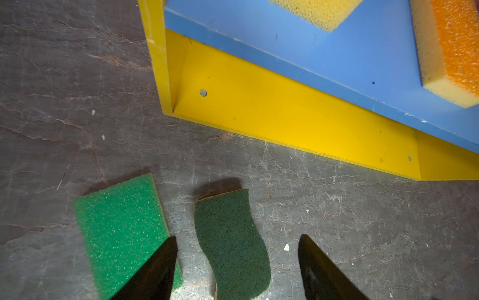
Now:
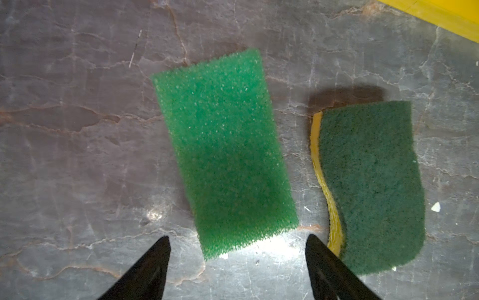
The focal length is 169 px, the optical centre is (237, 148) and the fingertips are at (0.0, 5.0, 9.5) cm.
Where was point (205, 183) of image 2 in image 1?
[110, 267]
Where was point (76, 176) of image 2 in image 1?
out of view
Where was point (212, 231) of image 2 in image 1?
out of view
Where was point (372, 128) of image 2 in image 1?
[222, 210]
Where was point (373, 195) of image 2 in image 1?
[228, 252]
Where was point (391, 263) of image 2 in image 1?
[248, 297]
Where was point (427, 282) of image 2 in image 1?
out of view
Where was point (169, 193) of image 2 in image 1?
[83, 280]
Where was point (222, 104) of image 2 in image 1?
[124, 211]
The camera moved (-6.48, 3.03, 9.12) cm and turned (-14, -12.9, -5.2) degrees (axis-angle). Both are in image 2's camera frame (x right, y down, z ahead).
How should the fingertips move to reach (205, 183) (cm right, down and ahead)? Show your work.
Match in image 1: (110, 267)
Lens distortion: small
Without the rotation = (110, 267) rotated by (14, 12.9, 5.2) degrees = (165, 196)
Shift in x = 165 - 205 = -40 px
Pixels from centre = 165 - 237 = -72 px
Depth = (focal length * move right - pixels from centre * move ahead) / shift = (169 * (-6.48) - (-72) * 9.12) / (-40) = (-1095.12 - (-656.64)) / (-40) = -438.48 / (-40) = 11.0 cm
Right of the camera ≈ -2.1 cm
Down from the camera ≈ 2.1 cm
From the fingertips = (right, down, depth) - fingertips = (-2.1, 2.1, 11.0) - (0.0, 5.0, 9.5) = (-2.1, -2.9, 1.5) cm
Would the fingertips close on that exact spot? no
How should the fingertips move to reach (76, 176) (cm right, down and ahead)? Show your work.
Match in image 1: out of view, so can't triangulate
Depth by eye ≈ 11.7 cm
Right of the camera = (x - centre x) * depth / focal length = (76 - 237) * 11.7 / 169 = -11.1 cm
Down from the camera = (y - centre y) * depth / focal length = (176 - 148) * 11.7 / 169 = 1.9 cm
From the fingertips = (right, down, depth) - fingertips = (-11.1, 1.9, 11.7) - (0.0, 5.0, 9.5) = (-11.1, -3.1, 2.2) cm
Would the fingertips close on that exact spot? no
